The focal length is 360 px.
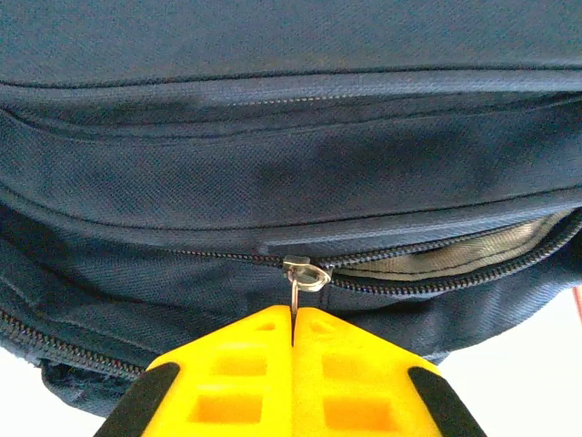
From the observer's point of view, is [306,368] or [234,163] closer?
[306,368]

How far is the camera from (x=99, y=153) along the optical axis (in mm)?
92

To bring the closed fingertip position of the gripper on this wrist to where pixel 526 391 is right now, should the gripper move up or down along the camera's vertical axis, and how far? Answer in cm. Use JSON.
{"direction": "down", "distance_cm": 9.9}

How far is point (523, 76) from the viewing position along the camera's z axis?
3.45 inches

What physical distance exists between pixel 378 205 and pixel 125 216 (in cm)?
6.9

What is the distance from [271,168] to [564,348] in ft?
1.010

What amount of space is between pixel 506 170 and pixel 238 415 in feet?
0.300

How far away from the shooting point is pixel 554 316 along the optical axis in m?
0.274

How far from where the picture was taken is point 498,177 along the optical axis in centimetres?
9.8

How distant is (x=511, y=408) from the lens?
0.833 ft

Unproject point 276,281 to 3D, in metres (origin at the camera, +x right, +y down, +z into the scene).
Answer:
(-0.004, 0.020, 0.108)

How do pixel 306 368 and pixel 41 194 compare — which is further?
pixel 41 194

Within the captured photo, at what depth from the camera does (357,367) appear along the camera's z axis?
0.072 m

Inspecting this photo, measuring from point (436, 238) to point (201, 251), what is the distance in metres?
0.067

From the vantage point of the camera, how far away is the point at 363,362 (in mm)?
71

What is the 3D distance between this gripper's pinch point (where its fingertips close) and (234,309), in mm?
25

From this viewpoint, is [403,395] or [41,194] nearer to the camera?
[403,395]

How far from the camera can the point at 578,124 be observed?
97mm

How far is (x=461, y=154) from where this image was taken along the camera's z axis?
0.319ft

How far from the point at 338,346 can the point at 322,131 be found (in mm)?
53

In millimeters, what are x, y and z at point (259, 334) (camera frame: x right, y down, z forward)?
(-6, 25, 76)

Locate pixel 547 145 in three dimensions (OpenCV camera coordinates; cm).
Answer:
(7.2, -2.0, 9.8)

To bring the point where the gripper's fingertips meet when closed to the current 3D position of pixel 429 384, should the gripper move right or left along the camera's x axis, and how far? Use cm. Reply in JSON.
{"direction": "right", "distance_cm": 2.2}

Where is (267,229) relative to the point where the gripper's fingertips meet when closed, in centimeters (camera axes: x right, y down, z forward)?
(-0.7, -2.6, 0.2)

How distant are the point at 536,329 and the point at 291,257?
0.262 meters
